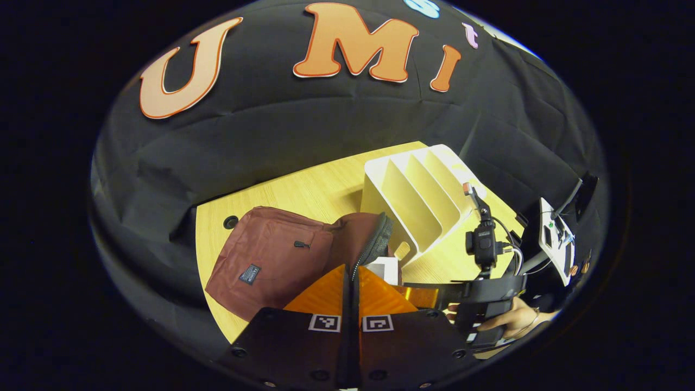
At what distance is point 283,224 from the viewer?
1.226 feet

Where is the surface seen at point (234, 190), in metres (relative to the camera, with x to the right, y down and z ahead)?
(-0.382, -0.034, 0.503)

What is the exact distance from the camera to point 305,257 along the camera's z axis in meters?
0.338

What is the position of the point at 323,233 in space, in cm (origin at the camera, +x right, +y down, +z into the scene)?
(-5.0, 8.8, 37.9)

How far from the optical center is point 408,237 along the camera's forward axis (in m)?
0.308

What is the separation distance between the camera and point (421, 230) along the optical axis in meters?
0.396

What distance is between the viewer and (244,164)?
44.5 centimetres

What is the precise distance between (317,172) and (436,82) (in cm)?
64.1

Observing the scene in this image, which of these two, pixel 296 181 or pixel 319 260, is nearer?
pixel 319 260

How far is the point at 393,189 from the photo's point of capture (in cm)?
44.8

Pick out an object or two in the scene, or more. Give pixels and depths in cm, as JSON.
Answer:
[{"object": "desk", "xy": [304, 190], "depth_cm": 56.2}]

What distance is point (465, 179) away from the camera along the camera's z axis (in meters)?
0.447

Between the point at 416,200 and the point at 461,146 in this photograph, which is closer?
the point at 416,200

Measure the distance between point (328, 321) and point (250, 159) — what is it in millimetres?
508

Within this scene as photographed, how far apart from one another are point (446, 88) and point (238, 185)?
37.20 inches

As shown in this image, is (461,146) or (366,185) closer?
(366,185)

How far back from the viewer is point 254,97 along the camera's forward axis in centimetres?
29.3

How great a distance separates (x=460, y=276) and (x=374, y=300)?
1.429 ft
